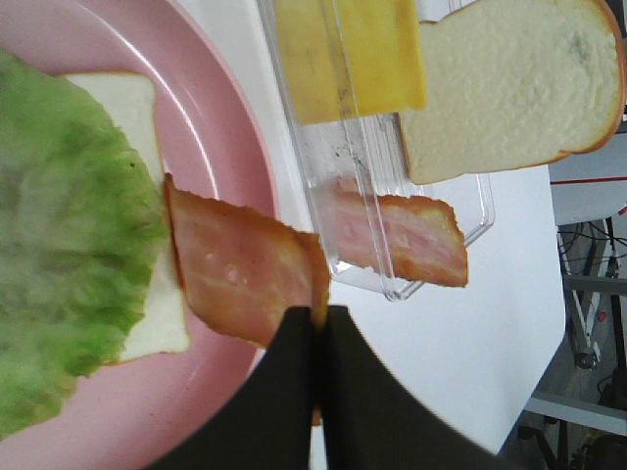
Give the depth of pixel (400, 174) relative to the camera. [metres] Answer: Looks like 0.345 m.
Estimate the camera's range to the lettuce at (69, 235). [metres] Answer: Close to 0.156 m.
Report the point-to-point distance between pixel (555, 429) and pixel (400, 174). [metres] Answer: Looks like 2.957 m.
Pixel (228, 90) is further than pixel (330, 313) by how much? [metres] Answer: Pixel (228, 90) sits 0.089 m further back.
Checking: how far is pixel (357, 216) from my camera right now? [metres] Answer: The depth is 0.256 m.
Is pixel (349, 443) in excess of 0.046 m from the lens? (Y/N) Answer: Y
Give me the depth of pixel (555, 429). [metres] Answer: That's 2.707 m.
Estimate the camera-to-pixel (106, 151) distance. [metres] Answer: I'd estimate 0.161 m.
